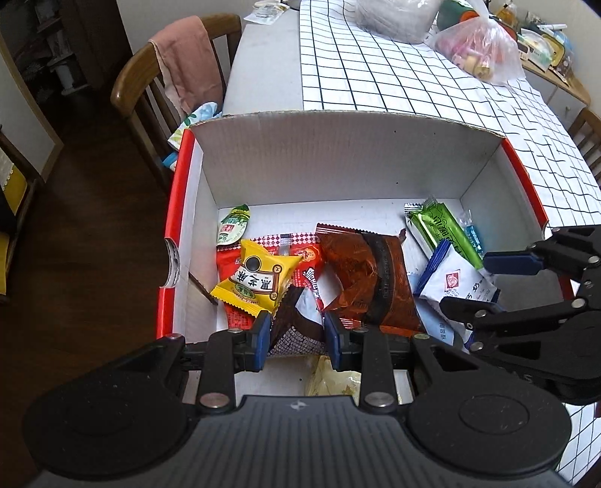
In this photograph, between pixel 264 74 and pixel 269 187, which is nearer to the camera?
pixel 269 187

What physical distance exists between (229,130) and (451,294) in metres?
0.214

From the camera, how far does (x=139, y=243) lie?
3.378 ft

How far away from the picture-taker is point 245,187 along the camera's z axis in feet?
0.804

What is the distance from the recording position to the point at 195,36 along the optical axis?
0.480 m

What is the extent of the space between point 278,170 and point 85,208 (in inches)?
53.89

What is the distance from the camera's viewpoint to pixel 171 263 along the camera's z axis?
0.465 feet

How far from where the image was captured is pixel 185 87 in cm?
55.8

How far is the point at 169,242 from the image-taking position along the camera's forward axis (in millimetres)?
142

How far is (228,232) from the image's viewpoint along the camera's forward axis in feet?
0.785

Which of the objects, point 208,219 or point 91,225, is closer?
point 208,219

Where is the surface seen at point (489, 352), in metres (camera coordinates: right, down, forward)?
(0.091, 0.049, 0.104)

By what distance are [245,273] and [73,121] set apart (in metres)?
2.331

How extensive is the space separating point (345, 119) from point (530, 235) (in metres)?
0.181

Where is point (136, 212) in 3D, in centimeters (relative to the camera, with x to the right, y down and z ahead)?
(-71.2, -16.6, 109.4)

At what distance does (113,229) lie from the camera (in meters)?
1.056

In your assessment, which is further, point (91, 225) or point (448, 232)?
point (91, 225)

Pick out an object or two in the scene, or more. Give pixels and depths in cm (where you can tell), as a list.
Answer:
- dark packet (289, 326): 13.4 cm
- red bag (228, 266)
- box (349, 165): 23.2 cm
